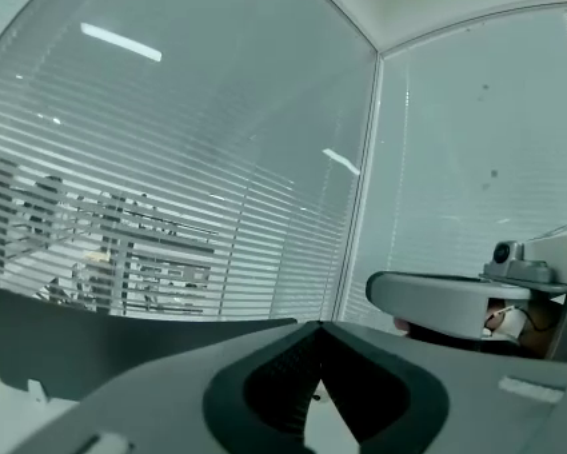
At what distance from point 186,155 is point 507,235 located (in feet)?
2.565

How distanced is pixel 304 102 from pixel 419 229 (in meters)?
0.614

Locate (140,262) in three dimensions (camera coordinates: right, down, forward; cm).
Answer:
(-34.4, 8.3, 44.6)

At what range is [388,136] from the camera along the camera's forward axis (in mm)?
555

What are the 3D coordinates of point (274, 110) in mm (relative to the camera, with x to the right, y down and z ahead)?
(-41, -389, 624)

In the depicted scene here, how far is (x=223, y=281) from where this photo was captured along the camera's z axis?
1.912 feet

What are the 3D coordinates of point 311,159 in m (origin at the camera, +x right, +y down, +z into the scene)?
(0.101, -0.255, 0.732)

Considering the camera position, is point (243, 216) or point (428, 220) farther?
point (243, 216)

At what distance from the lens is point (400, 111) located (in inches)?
20.92

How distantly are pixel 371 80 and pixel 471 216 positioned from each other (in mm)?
658

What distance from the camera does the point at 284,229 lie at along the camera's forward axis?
691 millimetres

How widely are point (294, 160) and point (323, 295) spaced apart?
18.94 inches

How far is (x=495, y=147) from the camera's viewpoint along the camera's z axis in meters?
0.301

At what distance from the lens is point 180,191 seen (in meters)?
0.495

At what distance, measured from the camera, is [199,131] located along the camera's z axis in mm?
500

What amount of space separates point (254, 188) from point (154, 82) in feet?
1.306

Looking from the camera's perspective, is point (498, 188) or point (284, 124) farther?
point (284, 124)

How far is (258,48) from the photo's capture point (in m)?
0.548

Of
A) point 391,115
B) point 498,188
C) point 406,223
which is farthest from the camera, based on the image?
point 391,115

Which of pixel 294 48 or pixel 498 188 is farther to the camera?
pixel 294 48

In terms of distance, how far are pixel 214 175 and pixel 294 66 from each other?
52.0cm

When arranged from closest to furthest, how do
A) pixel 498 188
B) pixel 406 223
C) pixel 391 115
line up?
1. pixel 498 188
2. pixel 406 223
3. pixel 391 115

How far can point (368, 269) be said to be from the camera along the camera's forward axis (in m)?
0.538
